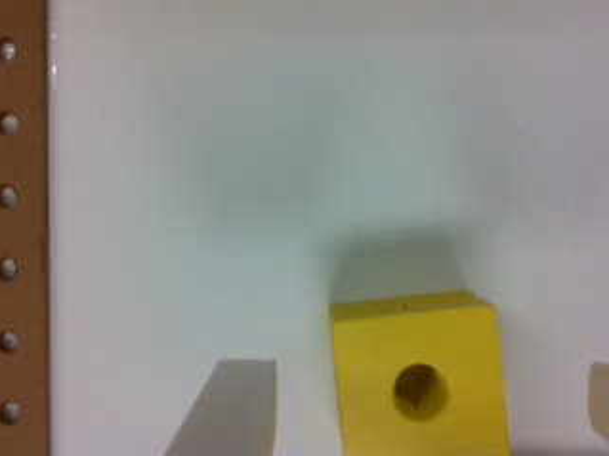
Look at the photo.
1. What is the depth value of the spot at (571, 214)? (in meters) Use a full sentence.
The spot at (571, 214) is at a depth of 0.206 m.
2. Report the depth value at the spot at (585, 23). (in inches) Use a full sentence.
Seen from the camera, the spot at (585, 23) lies at a depth of 8.0 in.
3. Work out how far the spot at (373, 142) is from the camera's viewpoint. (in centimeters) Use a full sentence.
From where the picture was taken, the spot at (373, 142) is about 20.5 cm away.
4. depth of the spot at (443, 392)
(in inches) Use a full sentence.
The spot at (443, 392) sits 7.2 in from the camera.
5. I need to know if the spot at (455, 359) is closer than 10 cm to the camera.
No
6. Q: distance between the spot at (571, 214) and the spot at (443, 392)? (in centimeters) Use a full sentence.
In the real scene, the spot at (571, 214) and the spot at (443, 392) are separated by 7.8 cm, point to point.
